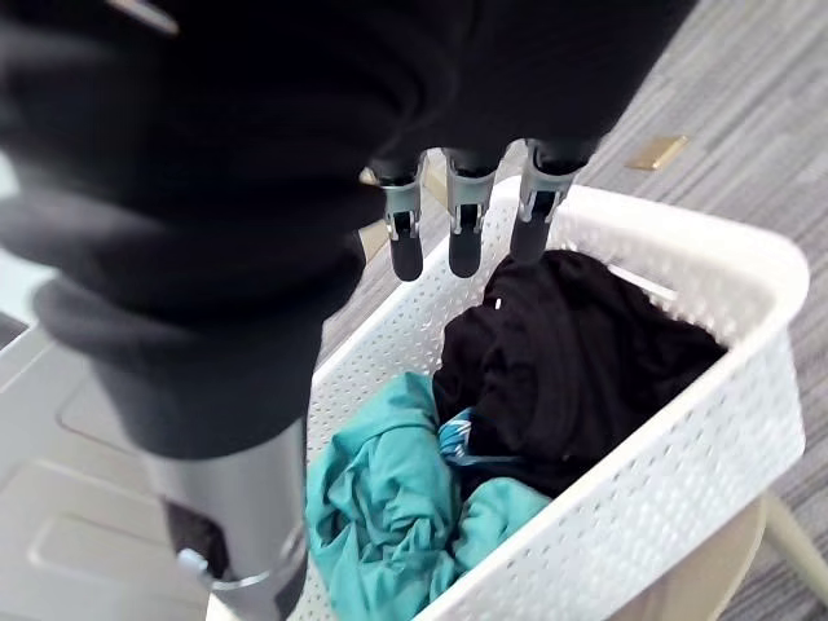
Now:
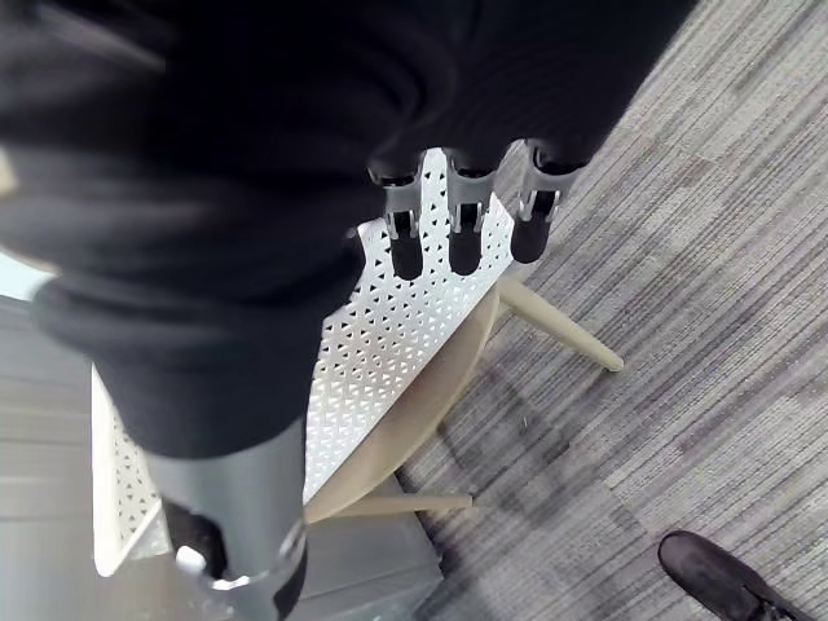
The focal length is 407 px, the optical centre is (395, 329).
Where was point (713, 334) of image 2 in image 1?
out of view
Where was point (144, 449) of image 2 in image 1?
on the gripper
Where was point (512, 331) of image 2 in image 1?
hidden
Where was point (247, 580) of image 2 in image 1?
on the gripper
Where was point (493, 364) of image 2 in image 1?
hidden
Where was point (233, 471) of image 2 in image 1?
on the gripper
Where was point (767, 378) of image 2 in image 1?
out of view
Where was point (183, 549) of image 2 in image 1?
on the gripper
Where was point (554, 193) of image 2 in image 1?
on the gripper
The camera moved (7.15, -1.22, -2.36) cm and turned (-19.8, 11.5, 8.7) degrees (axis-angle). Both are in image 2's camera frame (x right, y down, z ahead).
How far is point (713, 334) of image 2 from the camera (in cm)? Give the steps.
Match in image 1: out of view, so can't triangulate
Depth ≈ 53.5 cm
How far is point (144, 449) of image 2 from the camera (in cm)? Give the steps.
Match in image 1: it moves with the camera, so can't triangulate
Depth ≈ 6.4 cm
